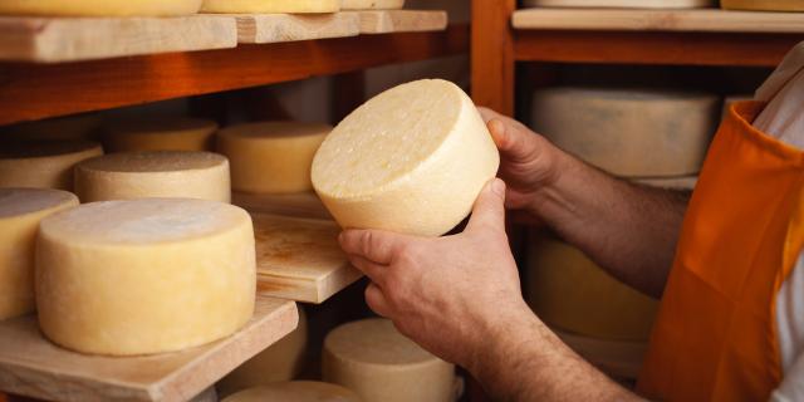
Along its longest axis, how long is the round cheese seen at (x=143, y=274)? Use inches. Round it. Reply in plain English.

Somewhere around 7 in.

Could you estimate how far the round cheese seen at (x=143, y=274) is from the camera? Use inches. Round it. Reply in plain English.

Roughly 45 in.

